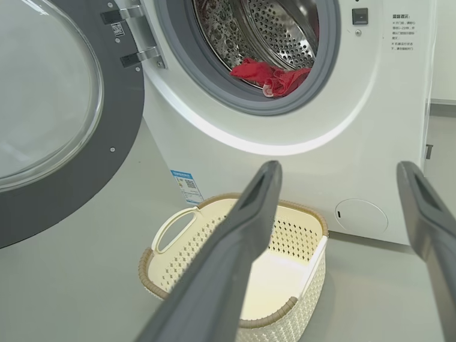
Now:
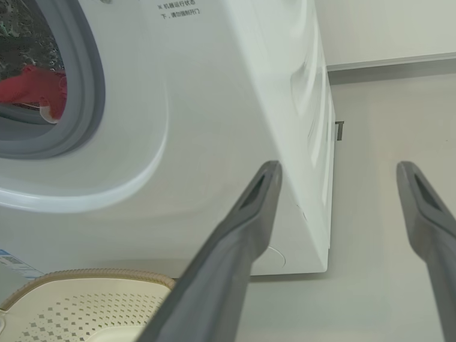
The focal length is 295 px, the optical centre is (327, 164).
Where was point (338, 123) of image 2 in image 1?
[428, 145]
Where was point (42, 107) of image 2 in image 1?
[265, 85]
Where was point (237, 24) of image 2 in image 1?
[428, 59]
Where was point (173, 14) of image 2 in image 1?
[398, 48]
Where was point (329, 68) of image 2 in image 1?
[432, 100]
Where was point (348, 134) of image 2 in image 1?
[435, 156]
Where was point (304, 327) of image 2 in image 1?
[389, 282]
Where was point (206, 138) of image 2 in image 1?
[378, 122]
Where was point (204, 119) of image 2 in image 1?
[383, 109]
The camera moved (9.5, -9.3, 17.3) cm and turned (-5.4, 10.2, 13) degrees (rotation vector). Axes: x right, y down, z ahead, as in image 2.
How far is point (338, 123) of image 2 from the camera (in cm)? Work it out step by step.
Match in image 1: (428, 145)
Lens distortion: small
With the camera's turn undone = (428, 145) rotated by (5.4, -10.2, -13) degrees = (364, 102)
Shift in x = 364 - 338 = 26 px
Pixels from centre = 364 - 327 = 37 px
Depth = (focal length * move right - pixels from centre * move ahead) / shift = (295 * 9.5 - 37 * 17.3) / 26 = (2802.5 - 640.1) / 26 = 2162.4 / 26 = 83.2 cm
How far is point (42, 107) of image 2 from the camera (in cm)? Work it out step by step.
Match in image 1: (265, 85)
Lens distortion: too large to triangulate
Depth ≈ 35.7 cm
